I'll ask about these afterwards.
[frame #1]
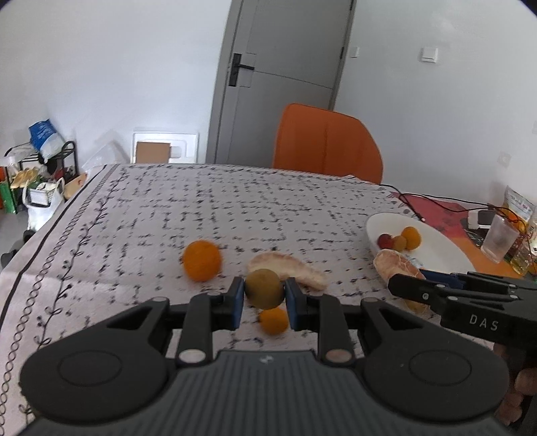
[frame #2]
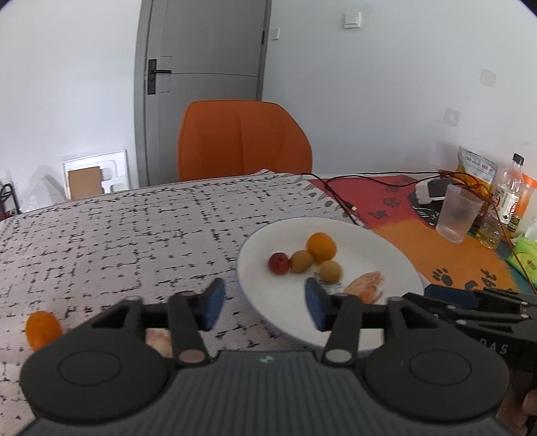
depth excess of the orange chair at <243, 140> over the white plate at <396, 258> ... 520 mm.
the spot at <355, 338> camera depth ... 67 mm.
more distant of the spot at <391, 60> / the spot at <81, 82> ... The spot at <81, 82>.
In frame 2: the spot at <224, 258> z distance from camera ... 301 mm.
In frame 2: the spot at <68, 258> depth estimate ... 254 mm.
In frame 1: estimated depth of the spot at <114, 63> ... 1156 mm.
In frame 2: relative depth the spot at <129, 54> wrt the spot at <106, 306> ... 882 mm.
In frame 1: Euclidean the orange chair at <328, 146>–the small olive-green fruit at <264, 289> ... 840 mm.
